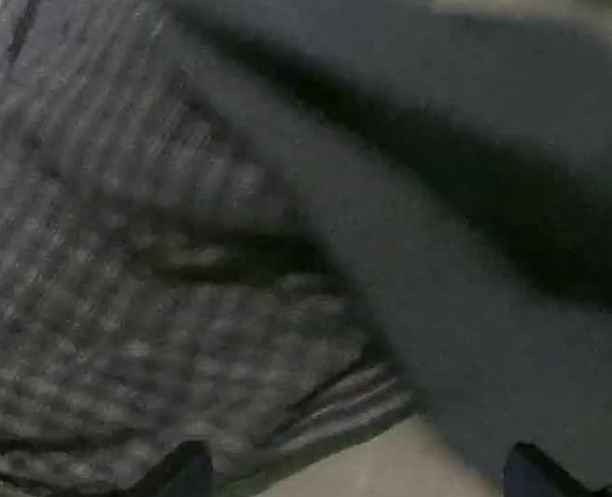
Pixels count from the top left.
I want to know how far the point at (x=239, y=404) is from the camera. Roughly is fine.
26 centimetres

I want to know how far the point at (x=273, y=333) is from the camera. Roughly is fine.
28 centimetres

I want to know how far the point at (x=332, y=475) is from the camera. Roughly is fine.
25 centimetres

I want to know how far the point at (x=514, y=400) is from the camera. Roughly is fine.
26 centimetres

I want to know how far the point at (x=544, y=279) is from the camera. Roughly is fine.
30 centimetres

I want to know how far the point at (x=370, y=335) is from the camera. Roughly is fine.
28 centimetres

